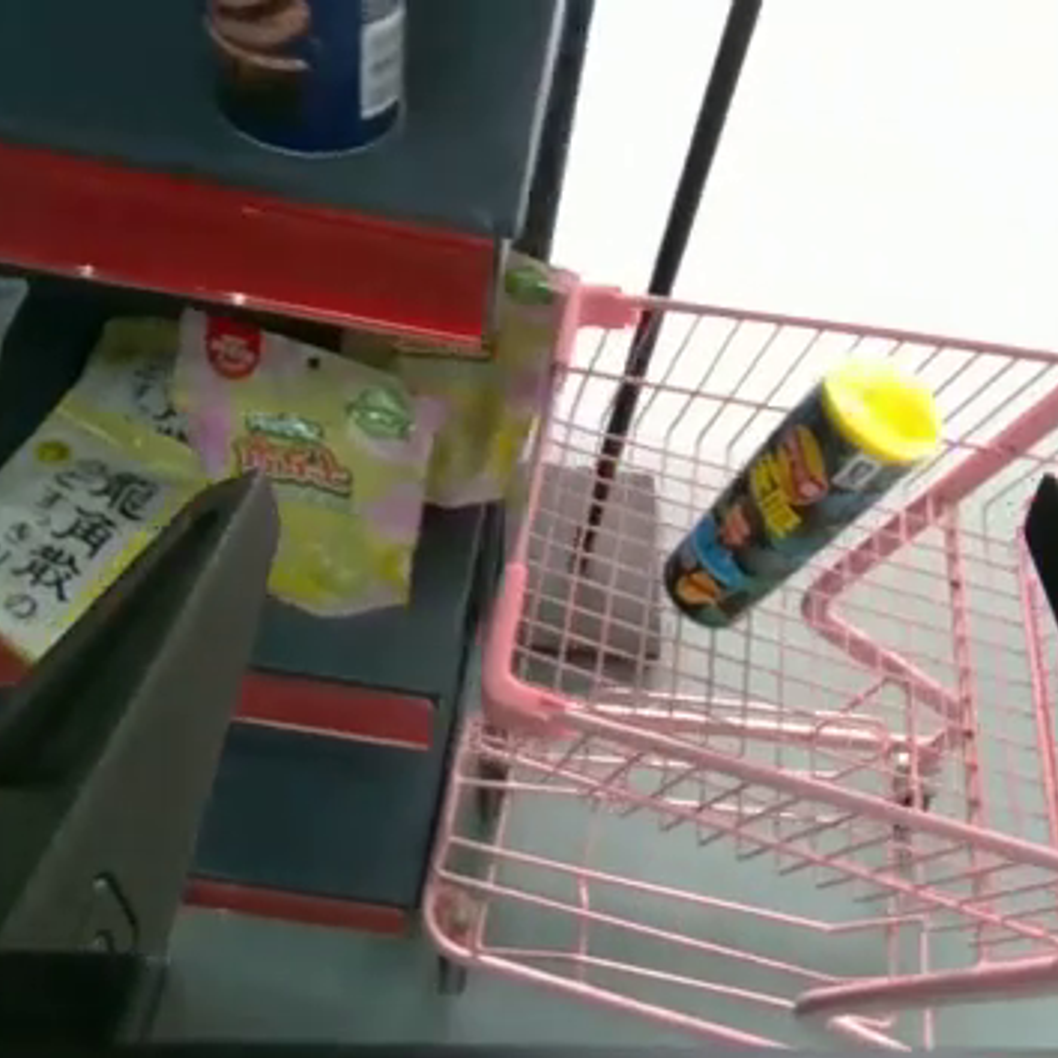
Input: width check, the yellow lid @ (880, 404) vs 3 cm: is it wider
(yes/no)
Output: yes
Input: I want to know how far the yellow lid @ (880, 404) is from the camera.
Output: 50.9 cm
